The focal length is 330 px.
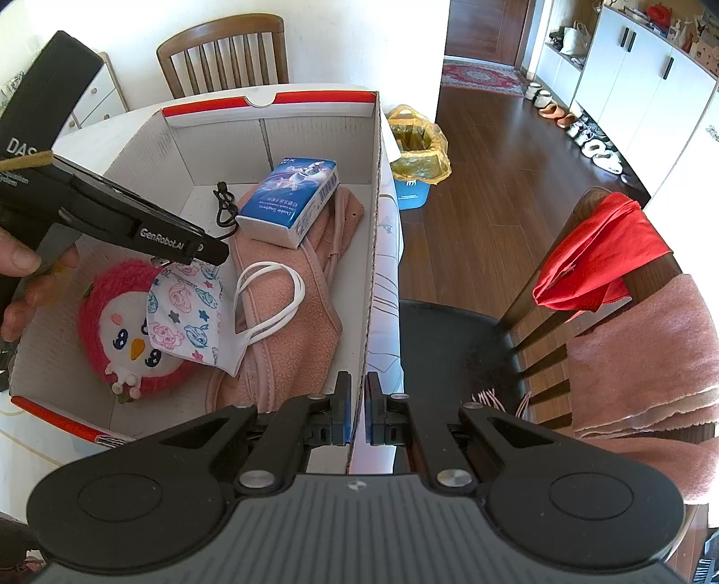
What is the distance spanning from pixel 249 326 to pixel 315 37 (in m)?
1.146

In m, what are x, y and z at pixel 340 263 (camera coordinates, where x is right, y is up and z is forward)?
(-0.013, 0.030, 0.268)

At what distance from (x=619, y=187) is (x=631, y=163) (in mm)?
178

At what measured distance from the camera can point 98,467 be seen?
45 millimetres

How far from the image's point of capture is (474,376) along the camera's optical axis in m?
0.575

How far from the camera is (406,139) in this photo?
1174 mm

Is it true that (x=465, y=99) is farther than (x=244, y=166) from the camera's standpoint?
Yes

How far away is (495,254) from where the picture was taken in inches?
46.61

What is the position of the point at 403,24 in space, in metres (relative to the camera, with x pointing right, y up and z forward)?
(0.155, 0.930, 0.841)

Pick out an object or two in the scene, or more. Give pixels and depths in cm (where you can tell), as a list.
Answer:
- white cardboard box (373, 234)
- blue tissue pack (288, 205): 22.8 cm
- round pink plush penguin (122, 333): 17.2 cm
- pink fleece cloth (292, 327): 20.6 cm
- patterned face mask (189, 310): 18.2 cm

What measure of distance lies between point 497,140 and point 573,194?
512 mm

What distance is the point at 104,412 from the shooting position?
20.0cm

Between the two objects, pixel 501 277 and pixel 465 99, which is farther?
pixel 465 99

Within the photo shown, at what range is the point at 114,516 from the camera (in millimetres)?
34

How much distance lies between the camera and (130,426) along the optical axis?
20.4 centimetres

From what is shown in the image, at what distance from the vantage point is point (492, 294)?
1103mm

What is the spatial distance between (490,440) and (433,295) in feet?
3.506

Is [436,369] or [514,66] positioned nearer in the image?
[436,369]
